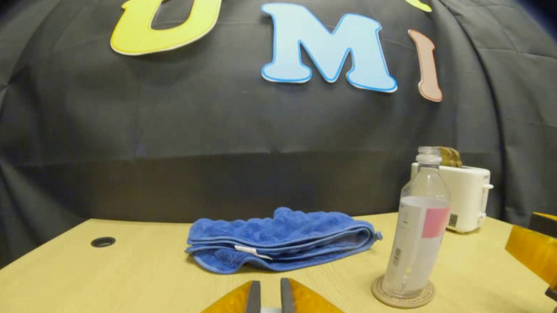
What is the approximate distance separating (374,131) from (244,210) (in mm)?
420

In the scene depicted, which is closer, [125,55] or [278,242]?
[278,242]

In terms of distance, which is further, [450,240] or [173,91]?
[173,91]

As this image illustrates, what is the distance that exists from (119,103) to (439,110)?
962 millimetres

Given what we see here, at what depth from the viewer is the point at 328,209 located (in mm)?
577

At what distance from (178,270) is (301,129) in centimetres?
44.2

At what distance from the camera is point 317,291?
25.7cm

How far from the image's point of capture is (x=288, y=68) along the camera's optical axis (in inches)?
21.52

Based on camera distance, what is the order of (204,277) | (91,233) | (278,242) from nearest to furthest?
(204,277), (278,242), (91,233)

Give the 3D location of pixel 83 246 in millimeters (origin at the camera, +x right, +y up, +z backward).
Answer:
(-432, -208, -325)

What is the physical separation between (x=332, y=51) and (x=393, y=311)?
65.7 cm

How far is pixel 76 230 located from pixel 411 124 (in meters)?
1.022

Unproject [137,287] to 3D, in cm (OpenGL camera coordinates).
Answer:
(-21.0, -21.3, -23.3)

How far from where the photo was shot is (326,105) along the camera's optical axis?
0.561 metres

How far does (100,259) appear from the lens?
289 mm

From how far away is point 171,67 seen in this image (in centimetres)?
49.7

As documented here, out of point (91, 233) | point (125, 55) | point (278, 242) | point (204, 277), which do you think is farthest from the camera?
point (125, 55)

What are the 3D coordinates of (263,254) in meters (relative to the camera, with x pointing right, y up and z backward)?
(-0.022, -0.178, -0.332)

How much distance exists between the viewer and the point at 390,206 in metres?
0.593

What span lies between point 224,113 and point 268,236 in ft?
1.089

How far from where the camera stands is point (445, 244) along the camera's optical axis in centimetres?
36.0

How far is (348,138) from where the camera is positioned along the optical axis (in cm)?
56.8
